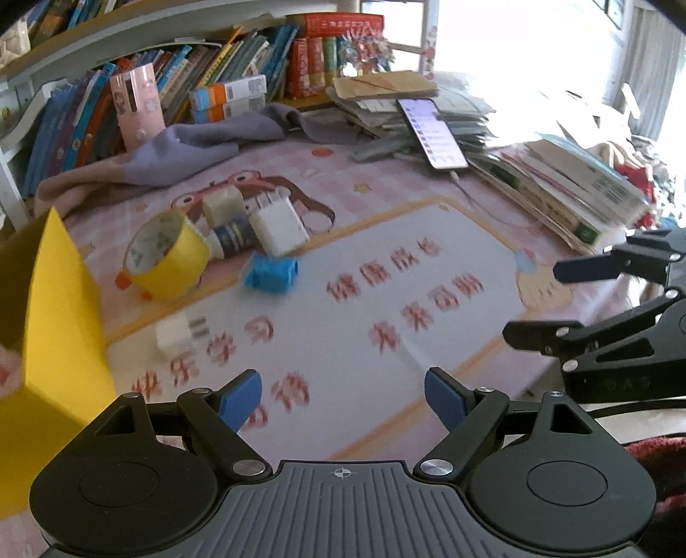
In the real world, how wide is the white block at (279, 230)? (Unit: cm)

4.5 cm.

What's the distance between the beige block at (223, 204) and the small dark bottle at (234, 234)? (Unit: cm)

3.7 cm.

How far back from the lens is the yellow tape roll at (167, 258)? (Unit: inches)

9.5 in.

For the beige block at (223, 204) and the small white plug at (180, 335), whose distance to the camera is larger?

The beige block.

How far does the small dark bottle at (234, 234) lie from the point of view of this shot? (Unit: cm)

30.3 cm.

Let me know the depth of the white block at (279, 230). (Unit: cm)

29.6 cm.

